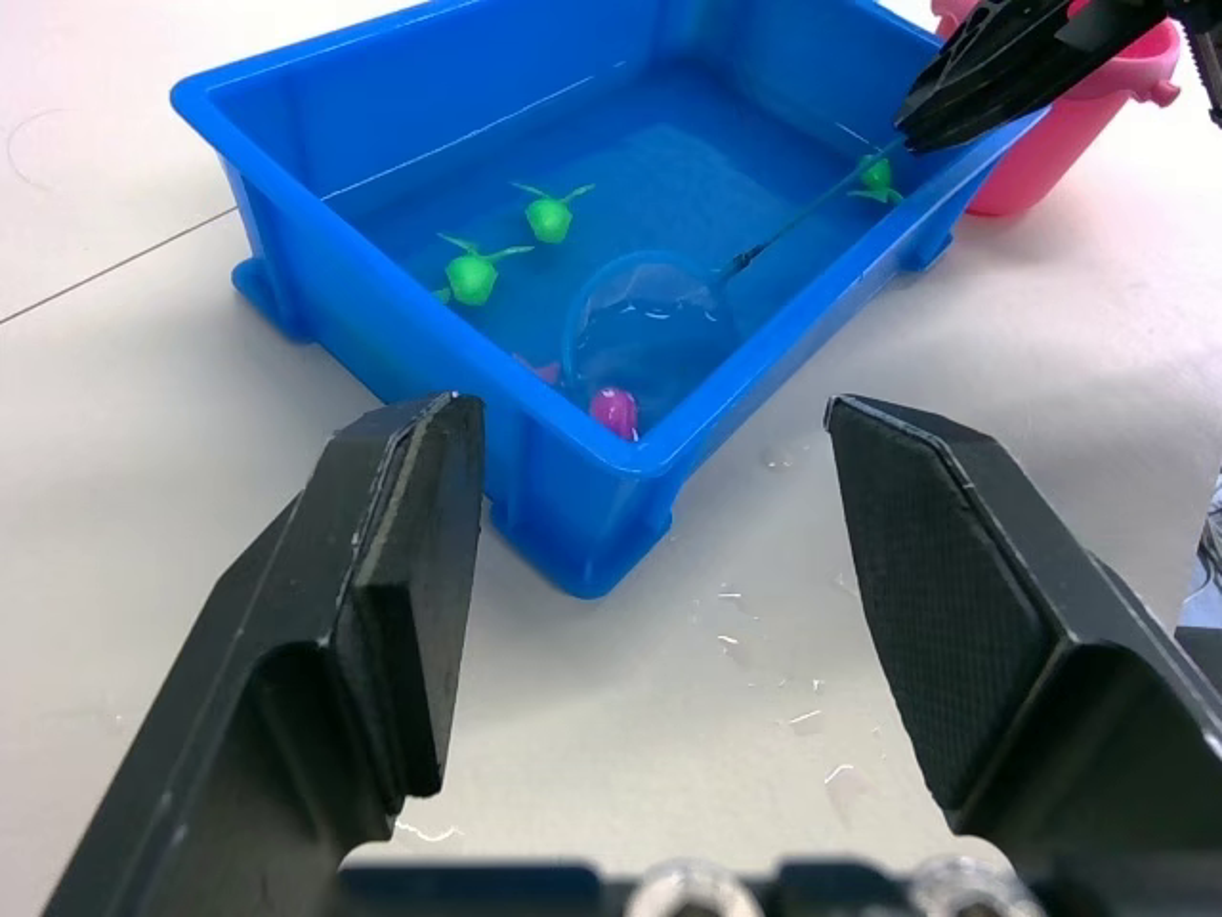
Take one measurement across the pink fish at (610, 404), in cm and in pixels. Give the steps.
Real span ≈ 1.7 cm
Endpoints: (594, 393), (636, 423)
Span in the image = sqrt((636 - 594)^2 + (423 - 393)^2) = 52 px
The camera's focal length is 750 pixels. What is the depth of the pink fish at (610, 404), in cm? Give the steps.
Distance from the camera = focal length * real span / span in the image = 750 * 1.7 / 52 = 24.5 cm
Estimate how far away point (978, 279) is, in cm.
36.7
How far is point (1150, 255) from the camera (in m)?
0.410
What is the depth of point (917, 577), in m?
0.073
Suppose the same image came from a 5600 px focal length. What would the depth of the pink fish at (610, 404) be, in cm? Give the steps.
Distance from the camera = focal length * real span / span in the image = 5600 * 1.7 / 52 = 183.1 cm
